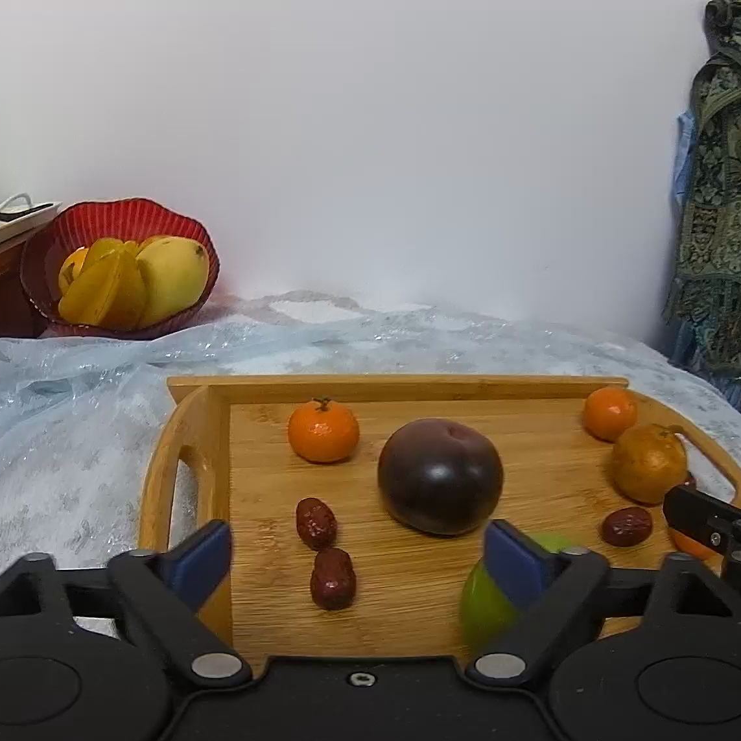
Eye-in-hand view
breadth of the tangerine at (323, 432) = 4.1 cm
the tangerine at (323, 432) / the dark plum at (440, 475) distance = 7.5 cm
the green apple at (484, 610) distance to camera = 16.2 cm
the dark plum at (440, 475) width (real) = 6.3 cm
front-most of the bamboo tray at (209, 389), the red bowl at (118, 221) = the bamboo tray
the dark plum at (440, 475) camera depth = 22.0 cm
